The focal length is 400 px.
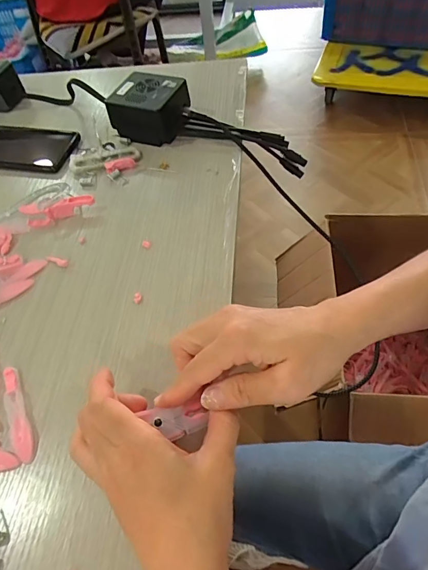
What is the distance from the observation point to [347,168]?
1.528 metres

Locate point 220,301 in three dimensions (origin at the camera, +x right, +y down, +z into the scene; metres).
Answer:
(0.006, 0.015, 0.357)

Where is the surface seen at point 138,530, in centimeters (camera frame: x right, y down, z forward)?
(-4.0, 12.9, 20.7)

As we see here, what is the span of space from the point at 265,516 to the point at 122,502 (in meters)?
0.315

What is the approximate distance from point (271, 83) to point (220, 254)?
6.057ft

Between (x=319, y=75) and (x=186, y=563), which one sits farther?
(x=319, y=75)

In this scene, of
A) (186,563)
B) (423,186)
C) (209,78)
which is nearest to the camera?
(186,563)

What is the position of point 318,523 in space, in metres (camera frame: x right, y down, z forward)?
(0.115, 0.263, 0.432)

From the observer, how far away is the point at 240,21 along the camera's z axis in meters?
2.039

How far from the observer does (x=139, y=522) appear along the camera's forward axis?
0.679ft

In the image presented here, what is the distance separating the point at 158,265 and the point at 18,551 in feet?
0.788

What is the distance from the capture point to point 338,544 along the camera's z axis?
1.366 feet

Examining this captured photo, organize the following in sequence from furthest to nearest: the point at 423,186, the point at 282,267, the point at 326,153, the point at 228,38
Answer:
the point at 228,38
the point at 326,153
the point at 423,186
the point at 282,267

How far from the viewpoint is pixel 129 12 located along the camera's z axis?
141.8 centimetres

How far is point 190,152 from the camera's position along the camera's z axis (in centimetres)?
47.9

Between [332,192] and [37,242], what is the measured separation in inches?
49.22

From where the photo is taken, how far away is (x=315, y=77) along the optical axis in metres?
1.691

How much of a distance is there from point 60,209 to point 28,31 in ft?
5.197

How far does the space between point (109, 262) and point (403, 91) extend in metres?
1.579

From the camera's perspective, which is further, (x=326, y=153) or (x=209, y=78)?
(x=326, y=153)

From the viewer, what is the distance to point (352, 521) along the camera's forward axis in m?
0.414

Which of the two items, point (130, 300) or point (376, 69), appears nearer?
point (130, 300)

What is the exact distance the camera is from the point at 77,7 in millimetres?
1361
